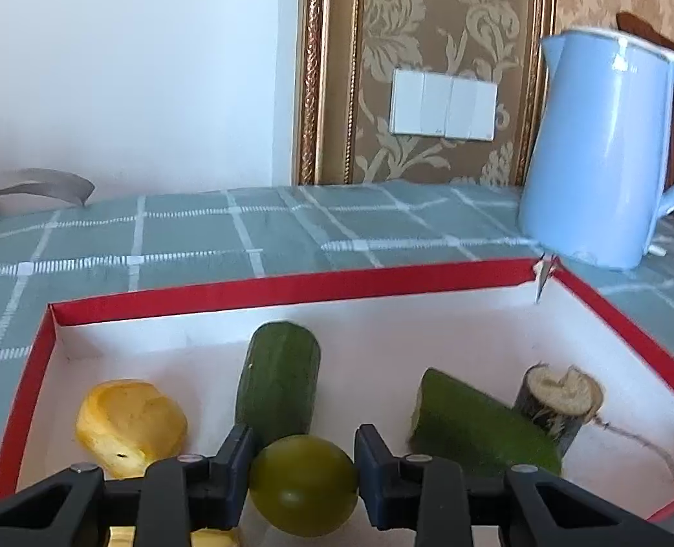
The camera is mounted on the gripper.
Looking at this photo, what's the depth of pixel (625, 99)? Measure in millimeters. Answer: About 386 millimeters from the camera.
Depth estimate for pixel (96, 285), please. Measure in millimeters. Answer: Somewhere near 308 millimeters.
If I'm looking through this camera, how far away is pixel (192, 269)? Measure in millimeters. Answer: I'd say 341 millimeters.
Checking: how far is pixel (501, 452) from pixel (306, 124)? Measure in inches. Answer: ~19.7 inches
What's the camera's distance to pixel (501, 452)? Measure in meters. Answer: About 0.171 meters.
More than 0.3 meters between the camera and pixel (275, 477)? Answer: no
